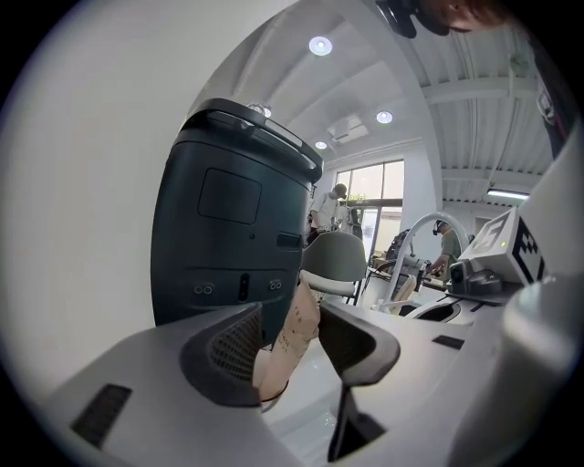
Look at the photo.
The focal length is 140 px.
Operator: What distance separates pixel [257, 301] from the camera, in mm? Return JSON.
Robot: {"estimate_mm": 417}
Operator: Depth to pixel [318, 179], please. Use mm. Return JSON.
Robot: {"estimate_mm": 539}
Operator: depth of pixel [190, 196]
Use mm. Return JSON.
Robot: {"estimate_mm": 278}
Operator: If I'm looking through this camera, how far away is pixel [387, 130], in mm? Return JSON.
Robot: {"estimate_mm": 3628}
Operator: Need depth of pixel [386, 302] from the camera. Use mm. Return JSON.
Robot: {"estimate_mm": 299}
